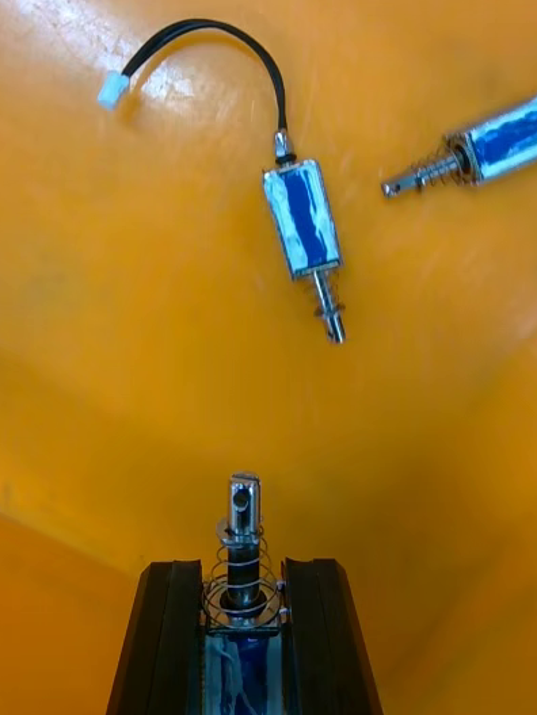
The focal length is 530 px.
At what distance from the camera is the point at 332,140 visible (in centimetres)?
15.1

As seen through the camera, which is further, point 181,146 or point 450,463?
point 450,463

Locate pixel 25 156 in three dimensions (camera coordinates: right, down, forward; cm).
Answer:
(-7.0, -5.8, 14.6)

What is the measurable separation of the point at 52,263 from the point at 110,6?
7.3 centimetres

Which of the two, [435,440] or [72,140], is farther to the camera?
[435,440]

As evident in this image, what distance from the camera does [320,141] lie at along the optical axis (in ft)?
0.49

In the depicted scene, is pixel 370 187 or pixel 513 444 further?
pixel 513 444

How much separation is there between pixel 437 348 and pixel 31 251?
0.13m

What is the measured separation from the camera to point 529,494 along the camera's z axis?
19.2 cm

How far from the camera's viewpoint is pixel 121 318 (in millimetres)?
164

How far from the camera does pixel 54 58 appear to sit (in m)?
0.14

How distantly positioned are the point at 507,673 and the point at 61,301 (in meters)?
0.18

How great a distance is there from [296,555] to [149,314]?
0.332 ft

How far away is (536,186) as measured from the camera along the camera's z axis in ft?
0.52

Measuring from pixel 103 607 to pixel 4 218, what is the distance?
12.9 centimetres

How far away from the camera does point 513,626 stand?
0.18 metres

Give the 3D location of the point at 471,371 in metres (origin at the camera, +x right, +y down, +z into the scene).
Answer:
(0.066, 0.004, 0.176)

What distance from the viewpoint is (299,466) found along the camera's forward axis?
0.18 meters

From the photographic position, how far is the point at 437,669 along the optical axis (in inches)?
7.88

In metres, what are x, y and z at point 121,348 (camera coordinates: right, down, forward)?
(-0.046, -0.003, 0.167)

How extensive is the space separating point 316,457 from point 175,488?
0.05 m
